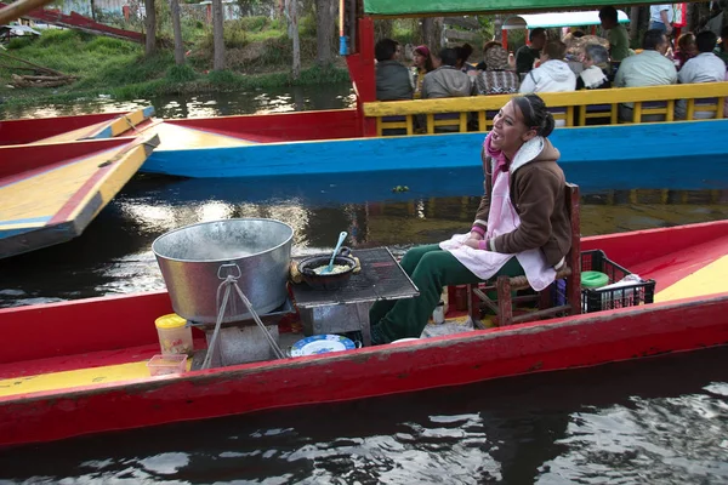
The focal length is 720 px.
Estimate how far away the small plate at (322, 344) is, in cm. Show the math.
Edge pixels: (289, 351), (355, 342)
Actual size ≈ 39.1 cm
Apparent size = √((355 - 289)² + (351 - 342)²) = 67 px
Depth = focal length · actual size / apparent size = 720 · 39.1 / 67 = 420.2 cm
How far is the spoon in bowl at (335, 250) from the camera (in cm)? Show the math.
Edge pixels: (346, 231), (324, 273)
Actual size ≈ 28.3 cm
Apparent size = √((346 - 324)² + (273 - 231)²) = 47 px
Depth = focal length · actual size / apparent size = 720 · 28.3 / 47 = 433.5 cm
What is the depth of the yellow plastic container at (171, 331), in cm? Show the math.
Edge pixels: (174, 313), (174, 355)
Actual size ≈ 26.6 cm
Apparent size = 355 - 313 = 42 px
Depth = focal length · actual size / apparent size = 720 · 26.6 / 42 = 456.0 cm
